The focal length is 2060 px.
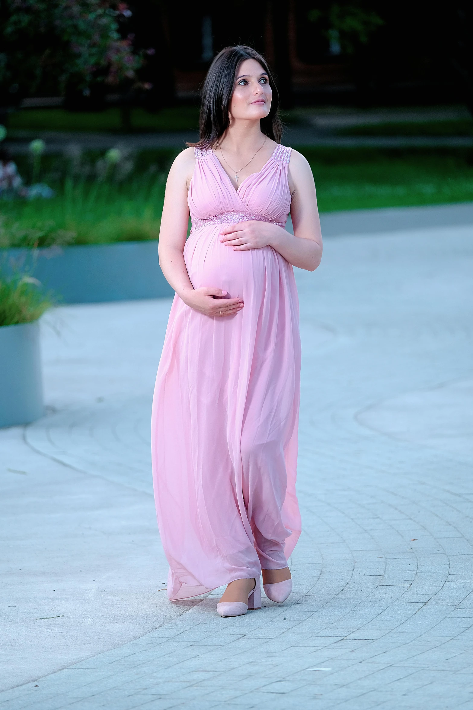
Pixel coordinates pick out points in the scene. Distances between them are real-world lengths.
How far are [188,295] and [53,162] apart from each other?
156 ft

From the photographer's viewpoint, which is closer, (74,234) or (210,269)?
(210,269)

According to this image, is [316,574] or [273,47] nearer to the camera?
[316,574]

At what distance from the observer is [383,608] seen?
768cm

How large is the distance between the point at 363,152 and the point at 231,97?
53.6 metres

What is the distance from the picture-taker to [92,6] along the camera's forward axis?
28.8 m

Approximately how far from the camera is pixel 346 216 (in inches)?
1436

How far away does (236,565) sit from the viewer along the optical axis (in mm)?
7625

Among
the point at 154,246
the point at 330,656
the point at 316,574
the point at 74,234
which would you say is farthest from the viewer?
the point at 154,246

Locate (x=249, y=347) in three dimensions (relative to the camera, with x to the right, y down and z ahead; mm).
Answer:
(47, -27, 7551)

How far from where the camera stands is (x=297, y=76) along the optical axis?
67000mm

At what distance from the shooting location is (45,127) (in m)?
61.2

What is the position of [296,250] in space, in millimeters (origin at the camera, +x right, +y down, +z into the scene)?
(226, -394, 7742)

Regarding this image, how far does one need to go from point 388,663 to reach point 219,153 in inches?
87.0

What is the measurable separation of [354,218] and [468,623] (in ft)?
96.2

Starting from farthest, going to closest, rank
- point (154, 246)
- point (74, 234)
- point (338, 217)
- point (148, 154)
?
point (148, 154), point (338, 217), point (154, 246), point (74, 234)

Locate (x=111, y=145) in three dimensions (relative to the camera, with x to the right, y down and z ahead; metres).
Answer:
(-3.66, -6.11, 60.28)

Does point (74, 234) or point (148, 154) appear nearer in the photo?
point (74, 234)

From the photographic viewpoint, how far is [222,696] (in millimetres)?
6246

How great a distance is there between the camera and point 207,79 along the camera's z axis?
7836mm

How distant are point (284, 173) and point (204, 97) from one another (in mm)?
434

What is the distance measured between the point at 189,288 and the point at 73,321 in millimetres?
14856

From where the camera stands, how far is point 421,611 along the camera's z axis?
757cm
